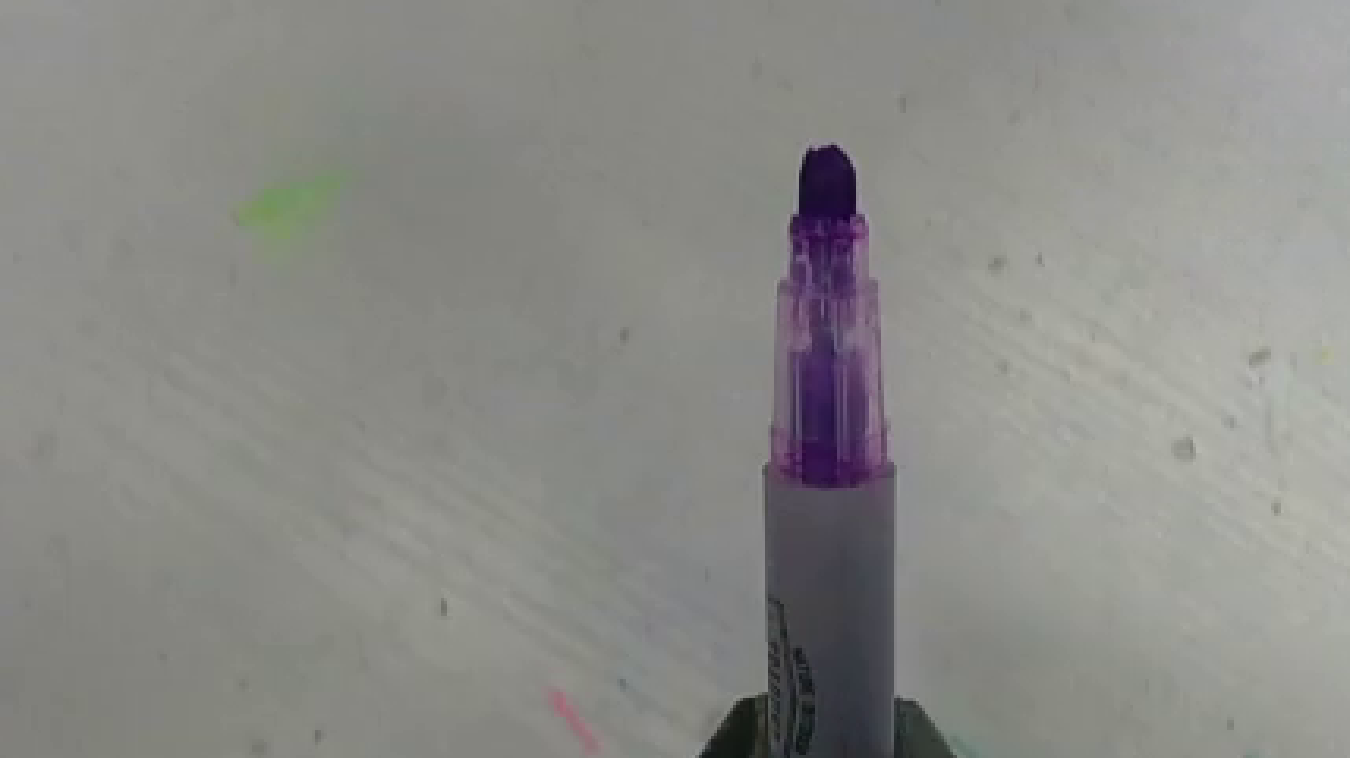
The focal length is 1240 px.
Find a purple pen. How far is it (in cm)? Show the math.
Position in the image: (829, 482)
Edges: (769, 695), (892, 695)
Size in pixels = 892 − 769 = 123 px
Real size ≈ 1.1 cm
Depth = focal length × real size ÷ size in pixels = 1240 × 1.1 ÷ 123 = 11.1 cm
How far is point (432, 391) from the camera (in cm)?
20.2
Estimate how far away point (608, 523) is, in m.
0.202
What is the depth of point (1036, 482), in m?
0.198
